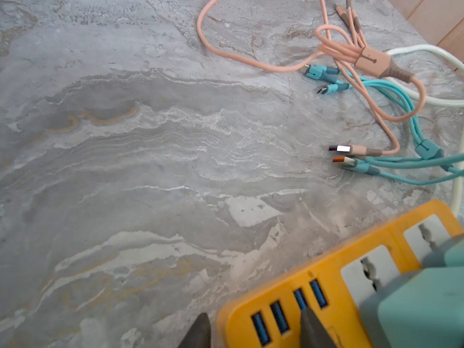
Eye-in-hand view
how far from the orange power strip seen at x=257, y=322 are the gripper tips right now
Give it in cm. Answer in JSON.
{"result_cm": 0.6}

